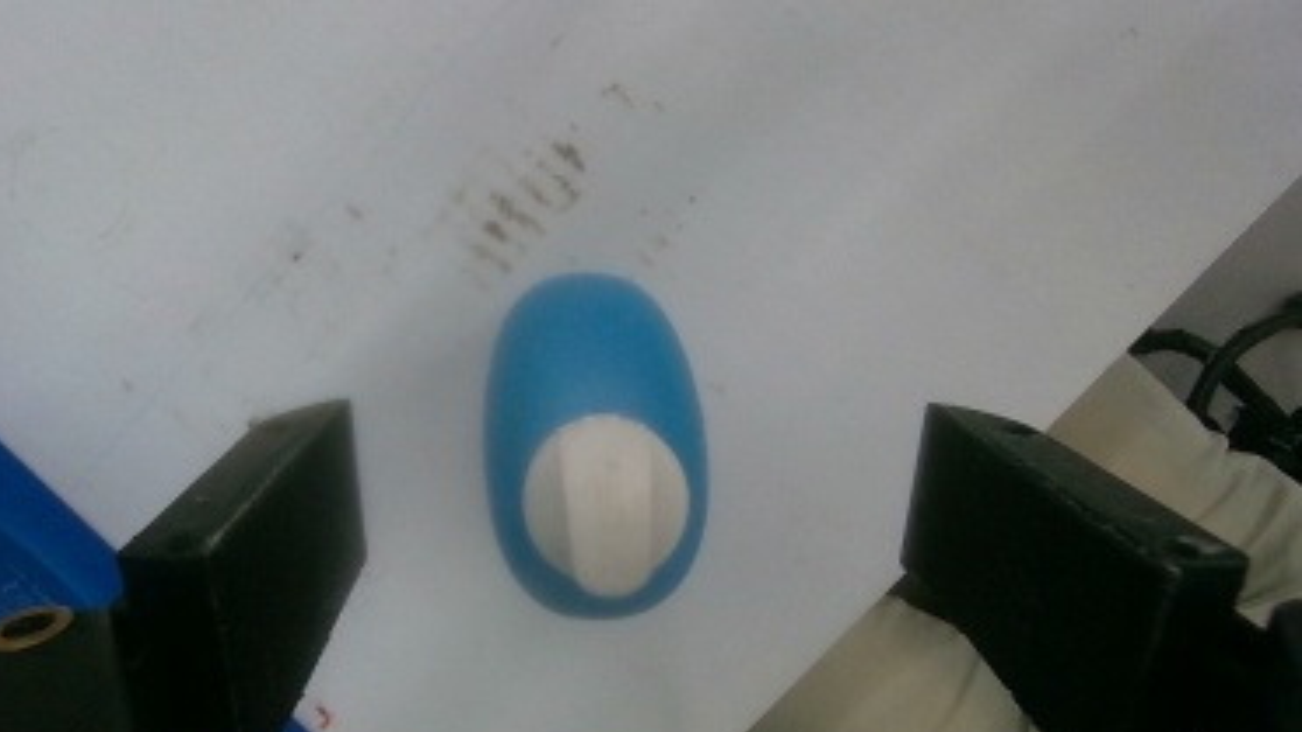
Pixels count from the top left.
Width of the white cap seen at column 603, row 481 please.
3.1 centimeters

